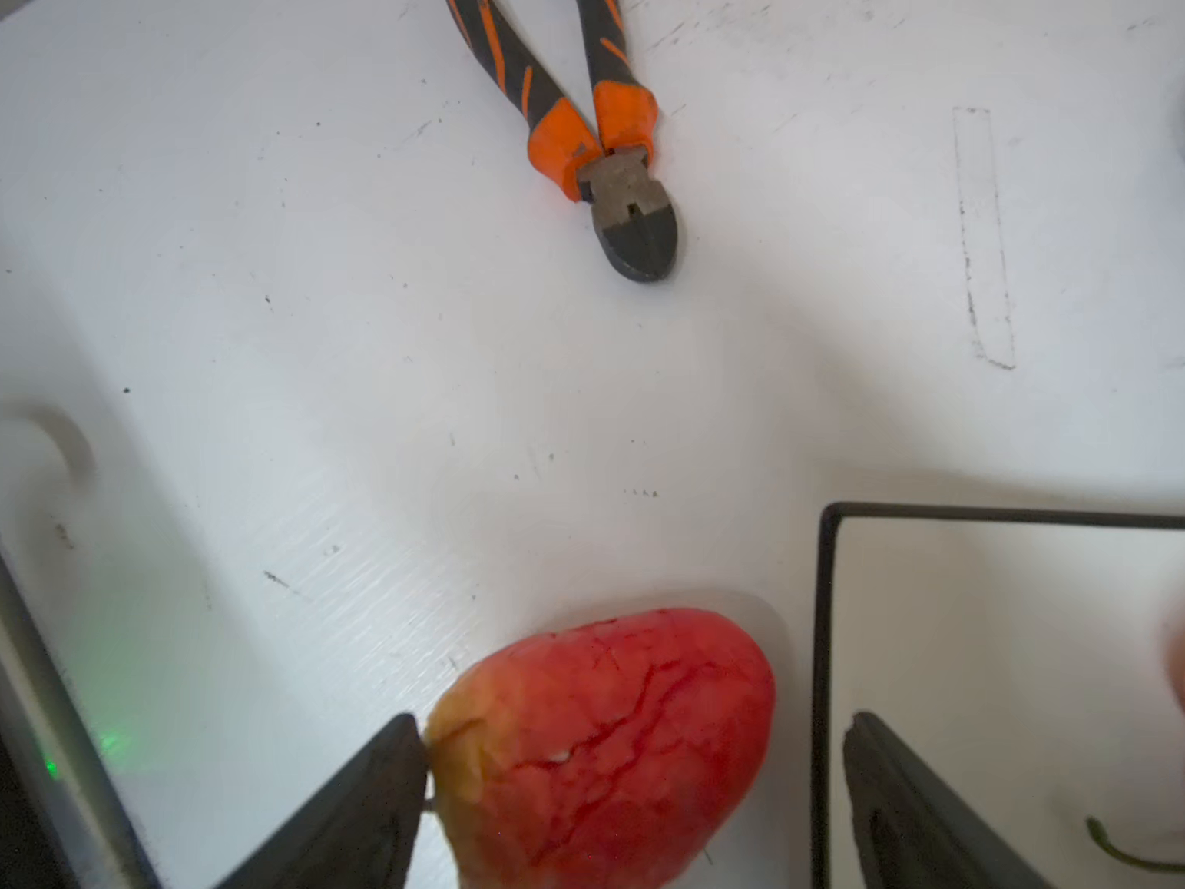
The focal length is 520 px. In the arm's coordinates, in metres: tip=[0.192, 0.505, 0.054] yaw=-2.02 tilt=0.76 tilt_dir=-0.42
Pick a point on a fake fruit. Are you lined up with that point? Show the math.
Fake fruit: at (594, 738)
Spot straight below the gripper: (626, 741)
Error right in the picture ~ -0.006 m
Error up in the picture ~ 0.001 m
Picture right, in the arm's axes = (cos(yaw), sin(yaw)) = (cos(-2.02), sin(-2.02)) = (-0.434, -0.901)
Picture up, in the arm's axes = (-sin(yaw), cos(yaw)) = (0.901, -0.434)
Move = error right * picture right + error up * picture up = -0.006 * (-0.434, -0.901) + 0.001 * (0.901, -0.434) = (0.004, 0.005) m
New position = tip + move = (0.192, 0.505) + (0.004, 0.005) = (0.196, 0.510) m
Length of the move = sqrt(0.004**2 + 0.005**2) = 0.006 m
Lined up (within 0.02 m)? 0.006 < 0.02, so yes
